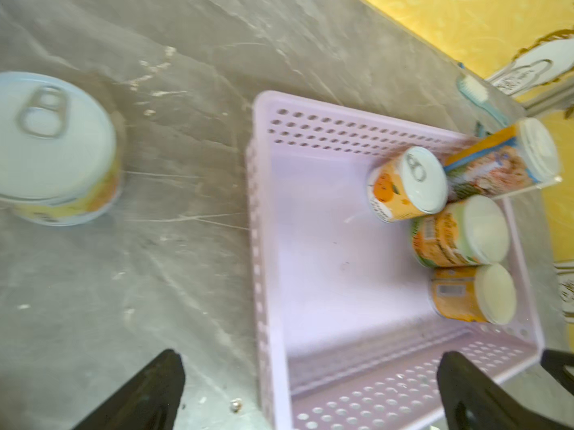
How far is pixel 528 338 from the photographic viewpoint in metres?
0.306

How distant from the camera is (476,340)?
1.102 feet

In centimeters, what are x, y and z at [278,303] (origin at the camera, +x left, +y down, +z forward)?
(0.5, 5.5, 18.2)

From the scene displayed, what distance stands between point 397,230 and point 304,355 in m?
0.190

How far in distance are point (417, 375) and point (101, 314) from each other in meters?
0.290

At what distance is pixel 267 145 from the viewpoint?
0.663 feet

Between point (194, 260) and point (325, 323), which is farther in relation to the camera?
point (325, 323)

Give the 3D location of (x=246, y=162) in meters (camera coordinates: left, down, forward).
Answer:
(0.041, -0.051, 0.282)

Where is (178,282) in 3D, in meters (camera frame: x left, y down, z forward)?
(0.090, 0.053, 0.234)

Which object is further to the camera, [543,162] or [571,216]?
[571,216]

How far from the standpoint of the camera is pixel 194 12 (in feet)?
0.968

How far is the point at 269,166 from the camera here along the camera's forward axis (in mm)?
199

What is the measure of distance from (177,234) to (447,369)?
216mm

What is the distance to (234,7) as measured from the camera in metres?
0.318

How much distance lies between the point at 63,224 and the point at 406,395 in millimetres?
308

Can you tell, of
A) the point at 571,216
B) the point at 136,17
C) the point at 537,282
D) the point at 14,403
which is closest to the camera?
the point at 14,403

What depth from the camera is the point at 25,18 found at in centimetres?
23.1

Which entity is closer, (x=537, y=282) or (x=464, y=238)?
(x=464, y=238)

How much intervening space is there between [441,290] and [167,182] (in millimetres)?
337

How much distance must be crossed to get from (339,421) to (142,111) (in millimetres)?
299

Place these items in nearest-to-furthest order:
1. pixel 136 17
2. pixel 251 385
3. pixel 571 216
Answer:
pixel 251 385
pixel 136 17
pixel 571 216

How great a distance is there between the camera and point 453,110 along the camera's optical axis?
475mm

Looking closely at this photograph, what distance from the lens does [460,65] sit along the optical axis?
0.546m
